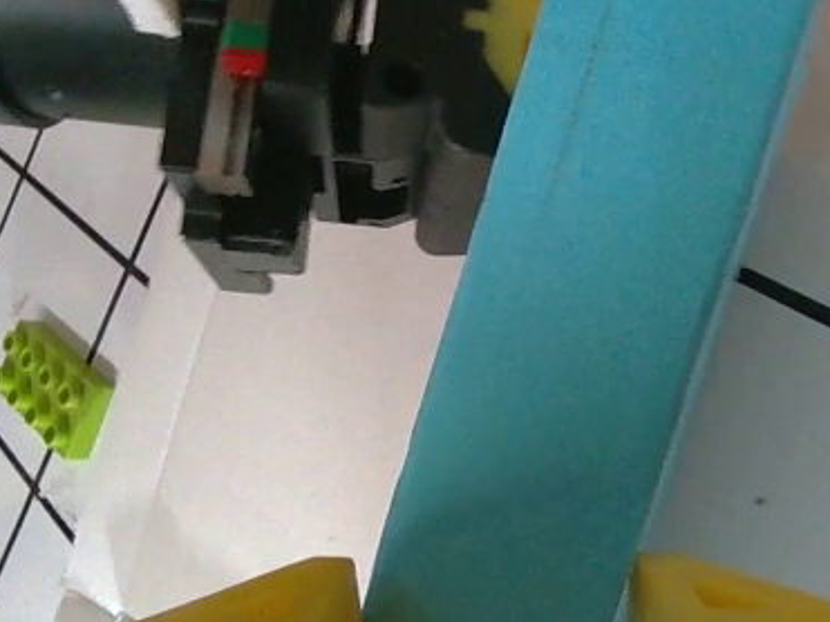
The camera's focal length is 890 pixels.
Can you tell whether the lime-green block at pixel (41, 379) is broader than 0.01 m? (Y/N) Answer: Y.
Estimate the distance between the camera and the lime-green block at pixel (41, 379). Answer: About 0.340 m.
